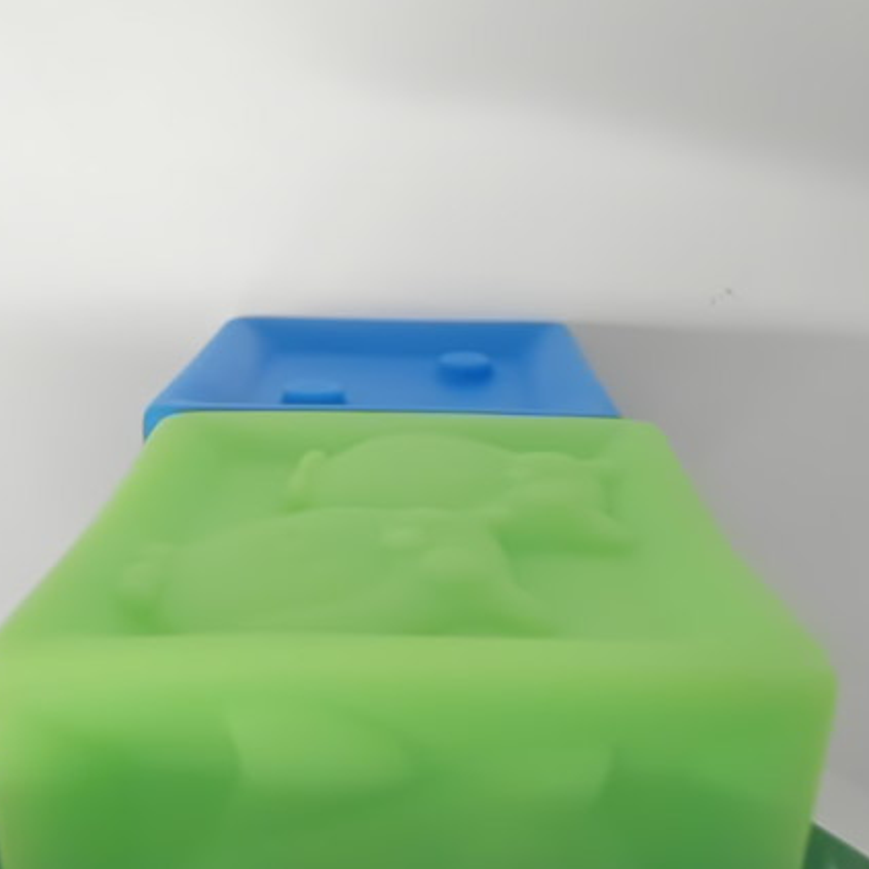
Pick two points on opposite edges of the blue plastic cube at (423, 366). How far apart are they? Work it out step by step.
Physical span ≈ 5.6 cm
Opposite edges: (177, 376), (584, 360)
Span in the image = √((584 − 177)² + (376 − 360)²) = 407 px
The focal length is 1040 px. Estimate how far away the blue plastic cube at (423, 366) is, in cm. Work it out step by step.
Depth = focal length × physical span ÷ span in the image = 1040 × 5.6 ÷ 407 = 14.3 cm
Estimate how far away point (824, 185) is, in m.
0.160
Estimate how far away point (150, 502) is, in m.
0.089
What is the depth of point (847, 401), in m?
0.170
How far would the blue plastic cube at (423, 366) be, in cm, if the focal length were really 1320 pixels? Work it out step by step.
Depth = focal length × physical span ÷ span in the image = 1320 × 5.6 ÷ 407 = 18.2 cm
